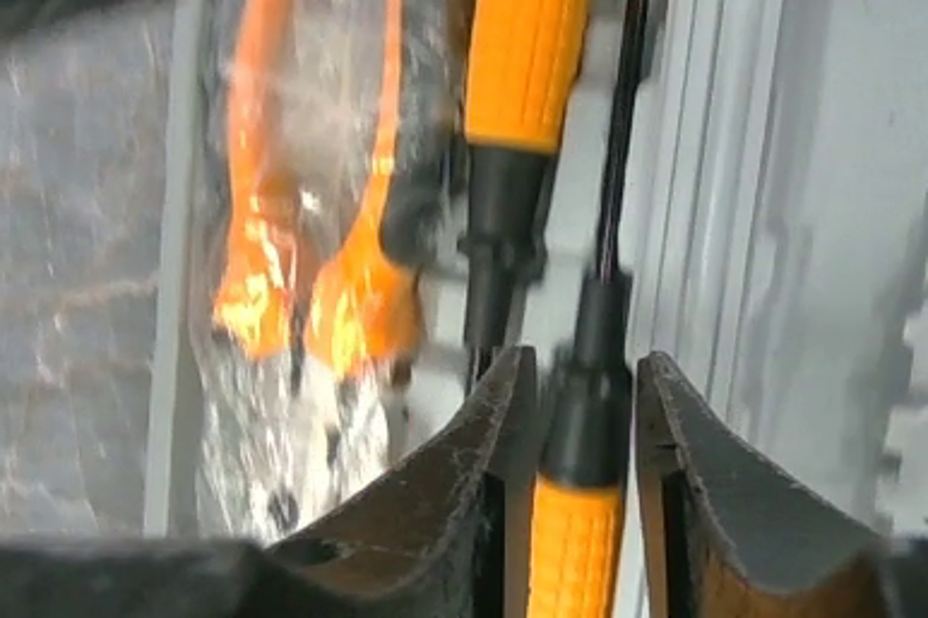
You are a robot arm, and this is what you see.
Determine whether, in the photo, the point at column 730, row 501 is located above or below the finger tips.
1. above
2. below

2.

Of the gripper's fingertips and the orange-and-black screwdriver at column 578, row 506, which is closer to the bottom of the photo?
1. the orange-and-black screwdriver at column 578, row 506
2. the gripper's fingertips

1.

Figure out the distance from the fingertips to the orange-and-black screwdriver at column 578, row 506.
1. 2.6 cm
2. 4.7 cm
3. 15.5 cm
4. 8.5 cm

2.

